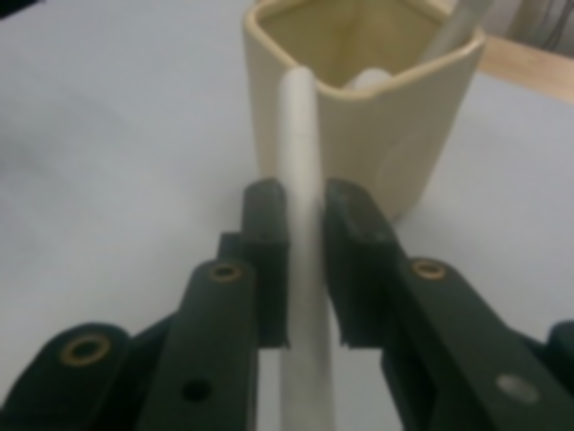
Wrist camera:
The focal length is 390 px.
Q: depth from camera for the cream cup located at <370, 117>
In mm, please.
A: 145 millimeters or so.
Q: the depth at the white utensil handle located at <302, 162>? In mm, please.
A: 99 millimeters, roughly.
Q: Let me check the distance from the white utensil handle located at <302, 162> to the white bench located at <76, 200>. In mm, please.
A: It's about 208 millimeters.
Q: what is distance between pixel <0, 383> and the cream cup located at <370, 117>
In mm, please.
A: It's about 209 millimeters.
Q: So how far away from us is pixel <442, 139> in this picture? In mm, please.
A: I'd estimate 190 millimeters.
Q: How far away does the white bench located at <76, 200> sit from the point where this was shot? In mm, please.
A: That's 250 millimeters.
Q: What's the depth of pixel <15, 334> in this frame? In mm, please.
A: It's about 196 millimeters away.
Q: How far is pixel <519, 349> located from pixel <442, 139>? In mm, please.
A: Looks like 152 millimeters.
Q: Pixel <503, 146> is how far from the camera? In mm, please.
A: Maybe 275 millimeters.
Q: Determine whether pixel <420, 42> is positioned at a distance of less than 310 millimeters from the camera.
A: Yes.
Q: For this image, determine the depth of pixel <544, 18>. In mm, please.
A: Its depth is about 1314 millimeters.
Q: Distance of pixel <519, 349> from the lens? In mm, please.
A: I'd say 55 millimeters.
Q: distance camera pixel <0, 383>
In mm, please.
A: I'd say 182 millimeters.
